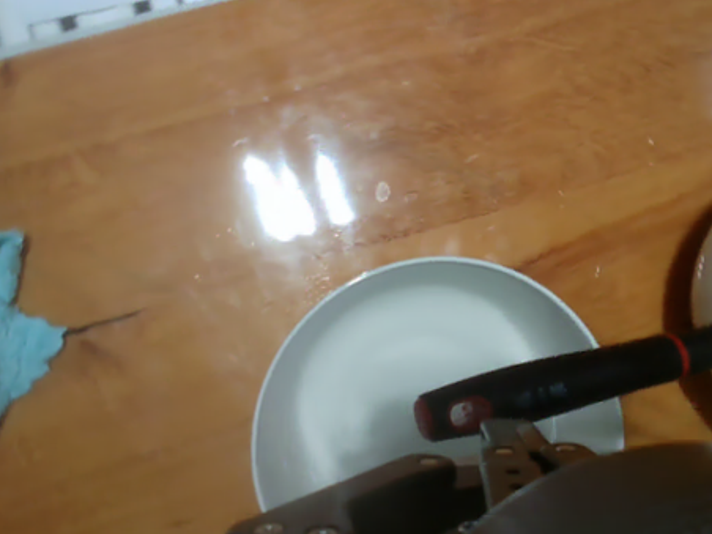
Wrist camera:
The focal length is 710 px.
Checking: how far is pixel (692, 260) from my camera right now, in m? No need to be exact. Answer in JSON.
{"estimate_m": 0.44}
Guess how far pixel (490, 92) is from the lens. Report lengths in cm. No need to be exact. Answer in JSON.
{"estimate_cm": 44}
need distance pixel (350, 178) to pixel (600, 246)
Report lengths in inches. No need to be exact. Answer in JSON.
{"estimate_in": 6}
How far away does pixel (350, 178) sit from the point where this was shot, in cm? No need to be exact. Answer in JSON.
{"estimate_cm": 43}
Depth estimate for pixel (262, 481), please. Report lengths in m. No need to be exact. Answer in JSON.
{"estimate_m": 0.35}
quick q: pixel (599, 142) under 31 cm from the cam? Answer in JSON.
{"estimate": false}
